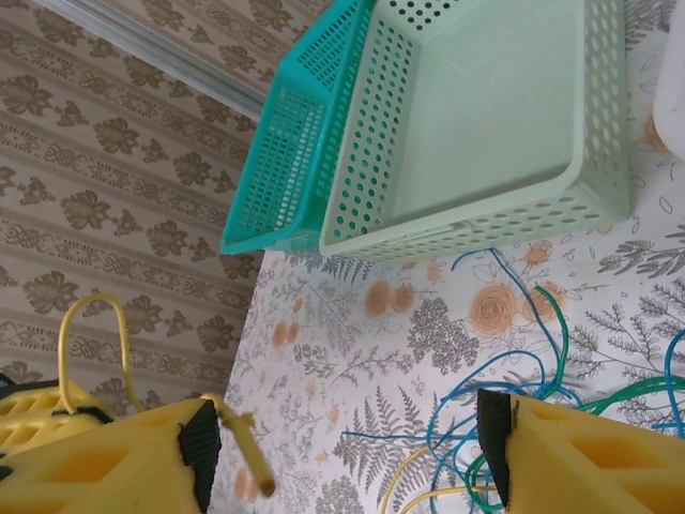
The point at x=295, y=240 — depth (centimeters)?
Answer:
about 49.8 cm
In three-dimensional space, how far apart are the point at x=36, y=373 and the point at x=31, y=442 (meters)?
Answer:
about 0.561 m
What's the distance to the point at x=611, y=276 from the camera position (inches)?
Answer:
about 10.2 in
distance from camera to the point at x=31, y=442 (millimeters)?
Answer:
about 182 mm
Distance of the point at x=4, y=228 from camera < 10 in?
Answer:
no
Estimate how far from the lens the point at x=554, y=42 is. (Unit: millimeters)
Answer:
about 357 mm
